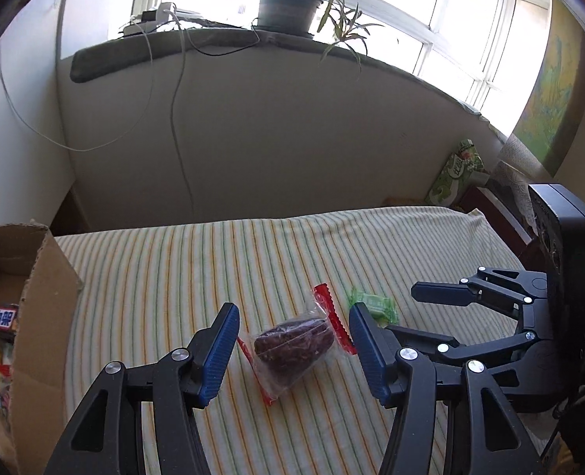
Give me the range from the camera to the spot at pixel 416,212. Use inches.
roughly 12.1 inches

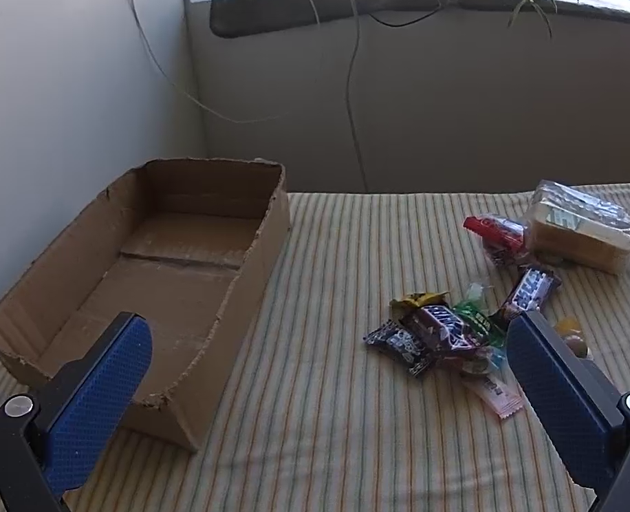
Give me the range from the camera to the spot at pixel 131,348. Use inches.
roughly 3.9 inches

